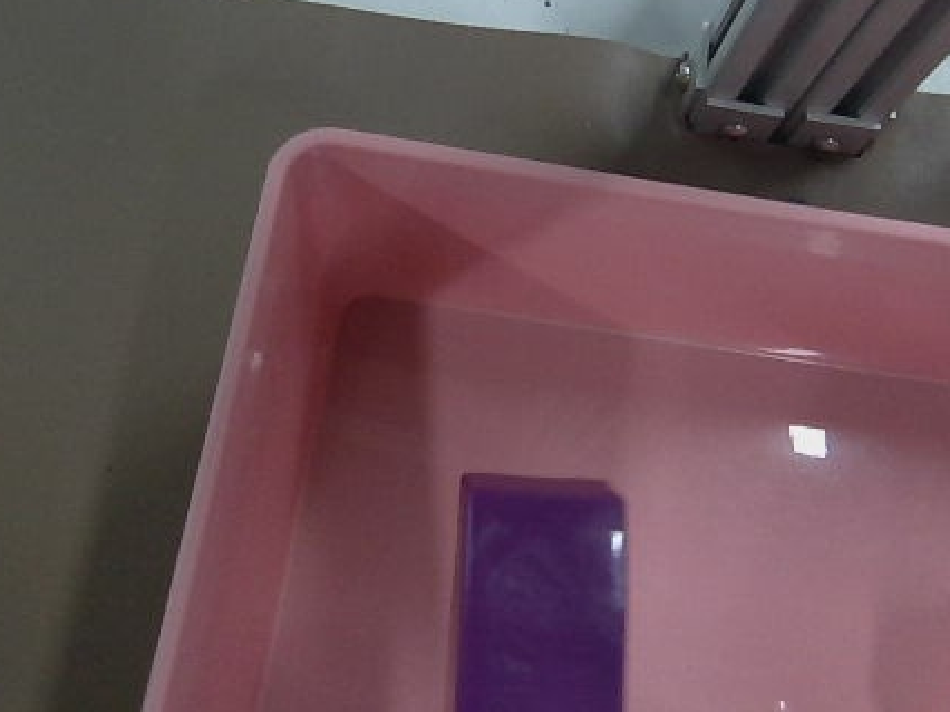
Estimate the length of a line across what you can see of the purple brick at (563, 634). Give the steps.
Actual span ≈ 4.6 cm
Edge pixels: (458, 631), (625, 637)
Apparent span = √((625 − 458)² + (637 − 631)²) = 167 px
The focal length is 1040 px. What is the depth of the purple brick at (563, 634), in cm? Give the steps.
Depth = focal length × actual span ÷ apparent span = 1040 × 4.6 ÷ 167 = 28.6 cm
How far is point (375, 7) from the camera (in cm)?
50.3
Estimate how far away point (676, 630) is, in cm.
31.5
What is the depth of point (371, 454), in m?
0.32
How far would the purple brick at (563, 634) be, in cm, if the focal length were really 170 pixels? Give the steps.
Depth = focal length × actual span ÷ apparent span = 170 × 4.6 ÷ 167 = 4.7 cm
